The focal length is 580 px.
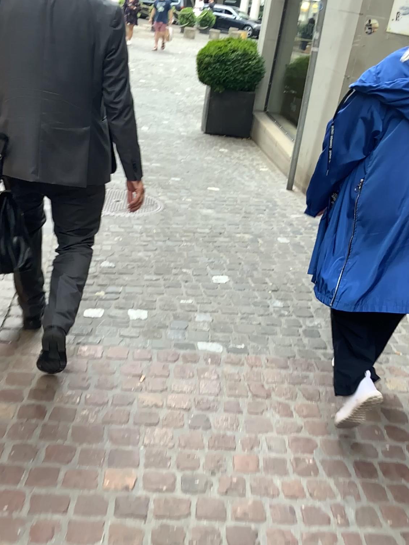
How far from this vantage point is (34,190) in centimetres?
207

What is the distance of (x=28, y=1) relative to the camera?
1884mm

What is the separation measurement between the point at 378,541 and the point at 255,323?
1.35 m

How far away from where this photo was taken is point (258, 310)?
9.91ft

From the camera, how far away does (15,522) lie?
1.61 m

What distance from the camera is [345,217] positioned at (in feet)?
6.40

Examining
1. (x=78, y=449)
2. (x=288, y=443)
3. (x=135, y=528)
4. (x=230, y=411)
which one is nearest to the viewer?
(x=135, y=528)

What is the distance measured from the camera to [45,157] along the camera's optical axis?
2038mm

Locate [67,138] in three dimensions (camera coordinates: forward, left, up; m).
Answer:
(2.04, 0.48, 0.47)

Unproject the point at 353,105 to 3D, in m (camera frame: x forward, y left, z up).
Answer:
(1.88, -0.48, 0.54)

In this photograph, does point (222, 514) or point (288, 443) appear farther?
point (288, 443)

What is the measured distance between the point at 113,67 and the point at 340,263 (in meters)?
1.05

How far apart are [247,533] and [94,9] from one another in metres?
1.73

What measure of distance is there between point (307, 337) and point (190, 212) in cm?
188

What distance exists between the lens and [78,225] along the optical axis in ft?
7.30

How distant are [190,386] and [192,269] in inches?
46.8

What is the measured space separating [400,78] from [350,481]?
50.9 inches

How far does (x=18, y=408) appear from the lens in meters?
2.08

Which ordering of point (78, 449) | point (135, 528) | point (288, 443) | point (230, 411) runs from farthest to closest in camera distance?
point (230, 411) > point (288, 443) > point (78, 449) > point (135, 528)

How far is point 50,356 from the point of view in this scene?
215 centimetres

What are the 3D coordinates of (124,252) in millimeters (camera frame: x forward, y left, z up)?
(3563, 490, 120)

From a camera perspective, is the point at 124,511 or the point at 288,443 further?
the point at 288,443

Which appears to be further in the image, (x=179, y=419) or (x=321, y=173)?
(x=179, y=419)
